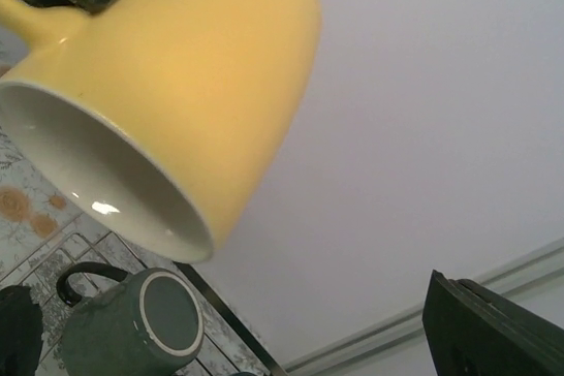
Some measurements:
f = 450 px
Would the teal mug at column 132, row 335 lead if the teal mug and the yellow cup got reeled in toward the camera together?
no
If the camera may only move in a straight line, which of the yellow cup or the teal mug is the shorter trip to bump?
the yellow cup
